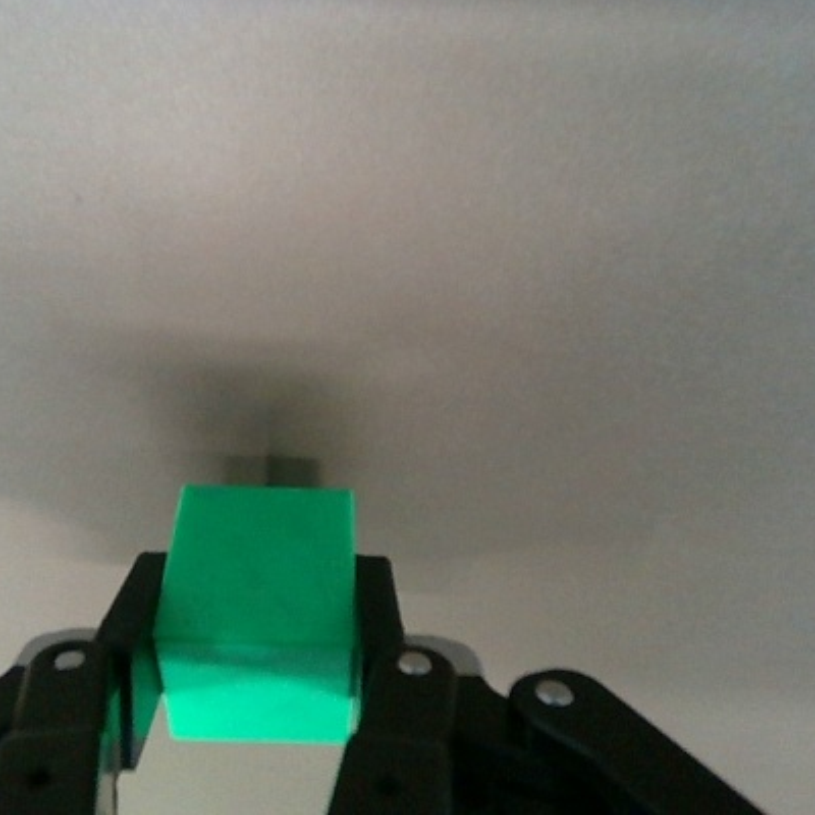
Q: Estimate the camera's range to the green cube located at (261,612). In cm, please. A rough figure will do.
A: ~14 cm
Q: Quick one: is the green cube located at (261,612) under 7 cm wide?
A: Yes
